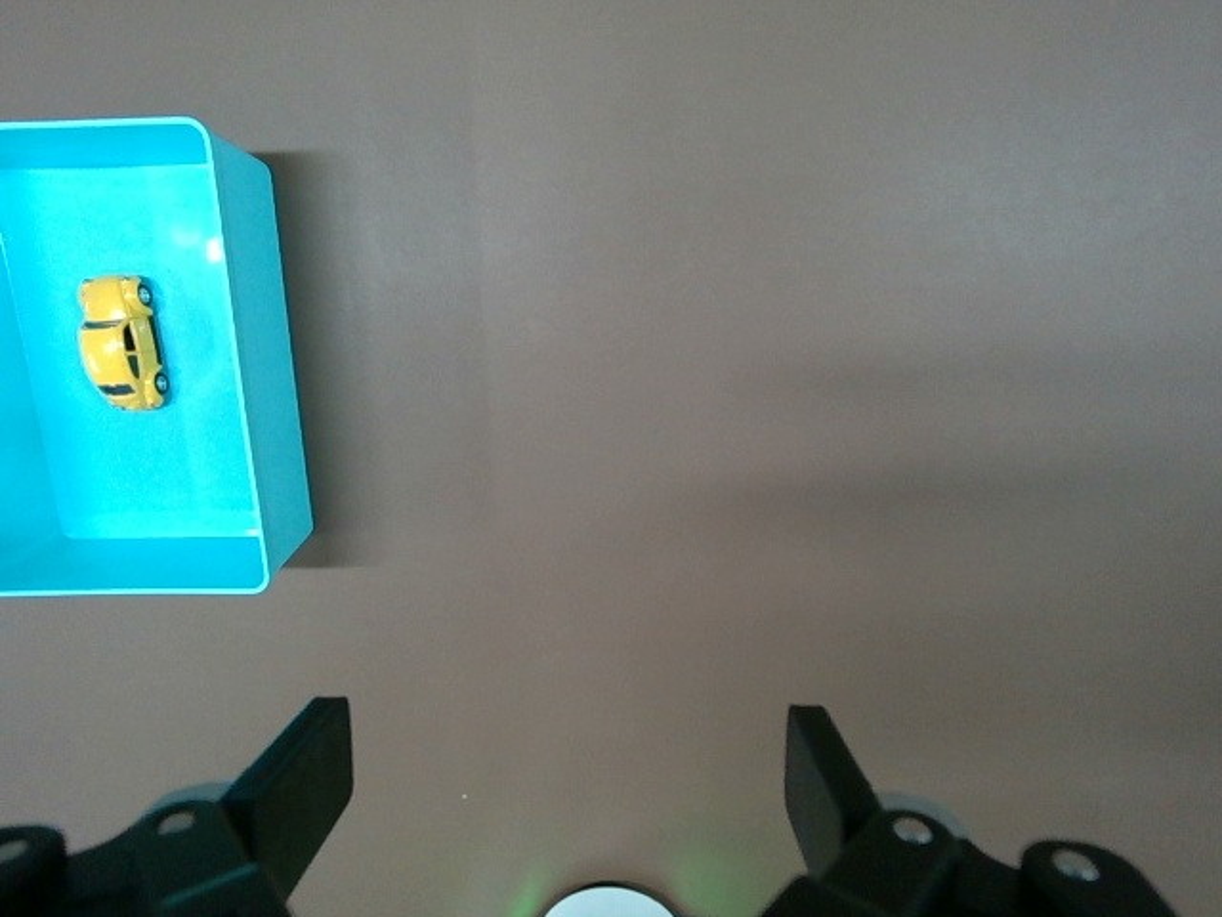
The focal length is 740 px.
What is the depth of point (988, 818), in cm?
68.0
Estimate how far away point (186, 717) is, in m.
0.671
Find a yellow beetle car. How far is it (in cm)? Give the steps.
Location: (121, 348)
Endpoints: (107, 277), (132, 409)
Size in pixels = √((132 − 107)² + (409 − 277)²) = 134 px
Physical size ≈ 10.2 cm
Distance from the camera = focal length × physical size / size in pixels = 740 × 10.2 / 134 = 56.3 cm
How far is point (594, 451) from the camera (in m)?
0.607
